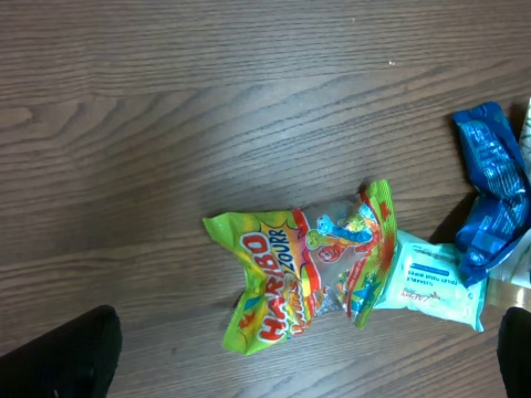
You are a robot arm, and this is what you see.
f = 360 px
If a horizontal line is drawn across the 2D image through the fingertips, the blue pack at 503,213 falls above it.
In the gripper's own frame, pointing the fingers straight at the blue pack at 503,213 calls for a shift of 18.6 centimetres to the right and 8.6 centimetres down.
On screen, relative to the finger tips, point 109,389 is lower.
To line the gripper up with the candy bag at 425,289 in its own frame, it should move 11.5 centimetres to the right and 15.2 centimetres down.
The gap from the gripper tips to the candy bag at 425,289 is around 27.4 centimetres.
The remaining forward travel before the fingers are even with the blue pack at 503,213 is 22.3 centimetres.
